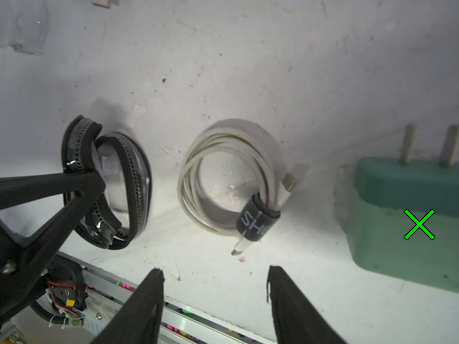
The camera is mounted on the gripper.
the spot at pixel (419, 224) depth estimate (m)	0.075
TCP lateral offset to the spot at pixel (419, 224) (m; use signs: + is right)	0.079
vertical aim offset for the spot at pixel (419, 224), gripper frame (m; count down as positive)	-0.036
